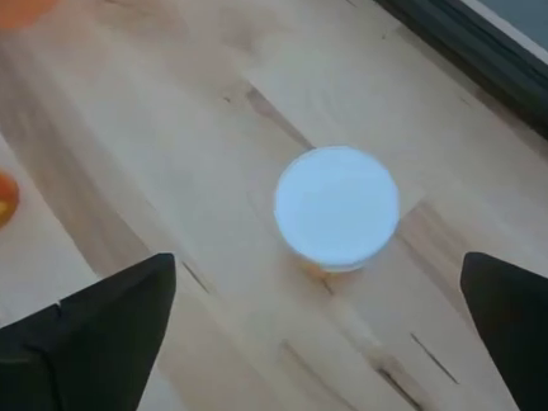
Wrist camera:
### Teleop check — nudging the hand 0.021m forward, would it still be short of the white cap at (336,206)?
Yes

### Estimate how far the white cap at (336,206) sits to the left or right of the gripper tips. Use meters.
0.009m to the right

